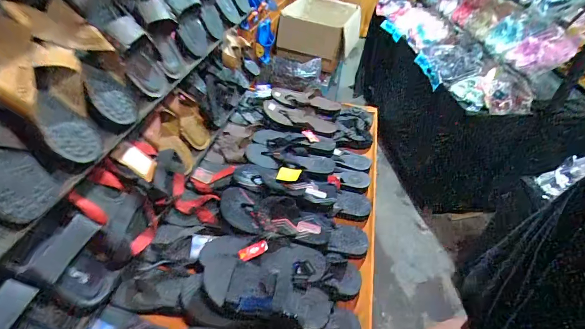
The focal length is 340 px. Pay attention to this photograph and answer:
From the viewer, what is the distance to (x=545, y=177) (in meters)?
1.177

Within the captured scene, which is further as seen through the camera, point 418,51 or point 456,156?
point 418,51

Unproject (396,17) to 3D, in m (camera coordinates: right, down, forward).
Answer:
(0.729, -1.030, 2.369)

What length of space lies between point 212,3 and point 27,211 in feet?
2.390

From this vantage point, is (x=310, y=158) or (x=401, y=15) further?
(x=401, y=15)

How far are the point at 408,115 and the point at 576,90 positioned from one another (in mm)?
721

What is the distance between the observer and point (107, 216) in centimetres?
62.1

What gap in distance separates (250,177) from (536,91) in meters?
1.375

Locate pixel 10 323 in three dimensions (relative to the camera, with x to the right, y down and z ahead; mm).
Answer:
(-378, 213, 455)

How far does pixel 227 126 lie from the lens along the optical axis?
3.653 ft

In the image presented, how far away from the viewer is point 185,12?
2.528 feet

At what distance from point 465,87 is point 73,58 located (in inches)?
65.58

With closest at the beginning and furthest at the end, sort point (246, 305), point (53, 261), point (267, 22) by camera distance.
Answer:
point (53, 261), point (246, 305), point (267, 22)

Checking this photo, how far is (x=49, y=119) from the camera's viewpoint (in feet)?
1.562

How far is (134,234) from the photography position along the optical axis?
0.665 m

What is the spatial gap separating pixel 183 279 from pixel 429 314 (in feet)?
4.125

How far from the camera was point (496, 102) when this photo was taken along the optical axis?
1530mm

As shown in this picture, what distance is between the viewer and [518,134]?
168.3 centimetres

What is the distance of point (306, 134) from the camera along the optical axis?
111.9 centimetres

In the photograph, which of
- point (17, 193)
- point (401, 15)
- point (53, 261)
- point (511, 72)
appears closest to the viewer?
point (17, 193)

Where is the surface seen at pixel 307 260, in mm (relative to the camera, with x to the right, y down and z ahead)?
(33, 213, 749)

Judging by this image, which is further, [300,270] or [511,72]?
[511,72]

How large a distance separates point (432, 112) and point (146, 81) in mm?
1445
